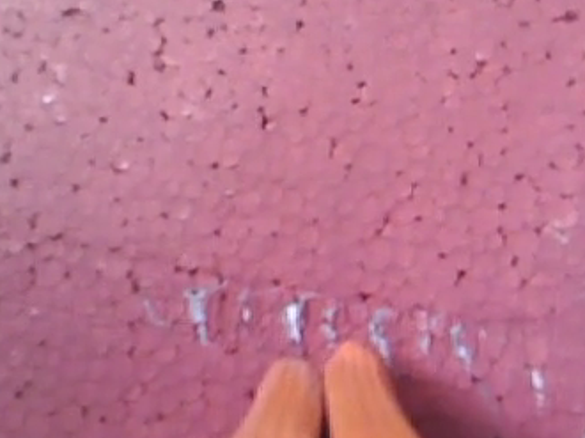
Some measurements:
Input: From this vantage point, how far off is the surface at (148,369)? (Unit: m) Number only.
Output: 0.127
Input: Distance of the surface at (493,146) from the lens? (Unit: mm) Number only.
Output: 125
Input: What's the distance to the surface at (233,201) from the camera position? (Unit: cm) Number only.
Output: 12.9
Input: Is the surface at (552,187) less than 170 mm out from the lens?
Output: Yes
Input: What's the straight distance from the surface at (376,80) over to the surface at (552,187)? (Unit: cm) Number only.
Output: 3.0
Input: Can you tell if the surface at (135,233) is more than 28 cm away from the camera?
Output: No
